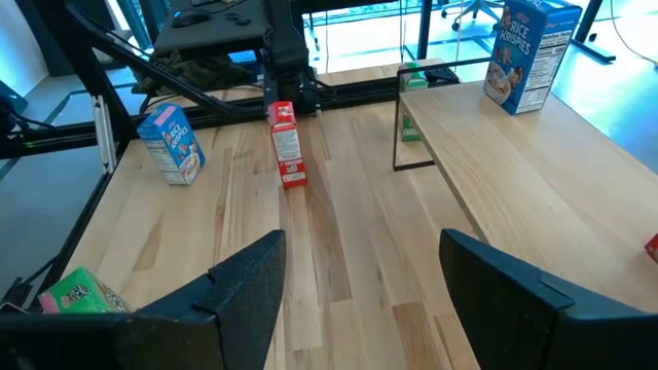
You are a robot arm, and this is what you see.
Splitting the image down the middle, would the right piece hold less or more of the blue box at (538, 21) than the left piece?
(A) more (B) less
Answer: (A) more
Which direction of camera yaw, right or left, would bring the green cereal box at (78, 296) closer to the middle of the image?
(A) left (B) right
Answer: (A) left
